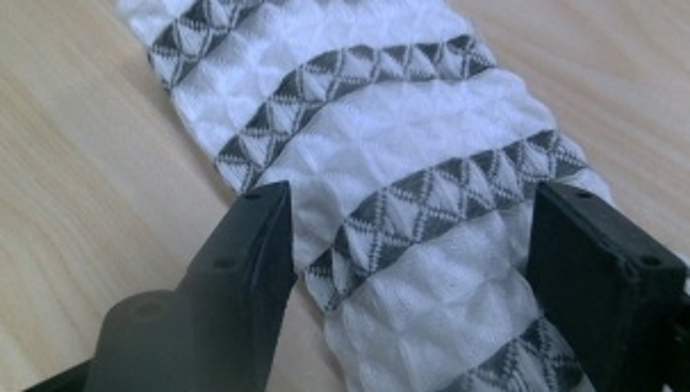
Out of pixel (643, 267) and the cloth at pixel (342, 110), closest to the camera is pixel (643, 267).
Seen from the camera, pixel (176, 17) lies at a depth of 12.5cm.
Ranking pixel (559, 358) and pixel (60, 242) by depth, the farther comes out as pixel (60, 242).
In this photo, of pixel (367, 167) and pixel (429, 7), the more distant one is pixel (429, 7).
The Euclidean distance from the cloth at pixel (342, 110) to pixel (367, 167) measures 1.4cm.
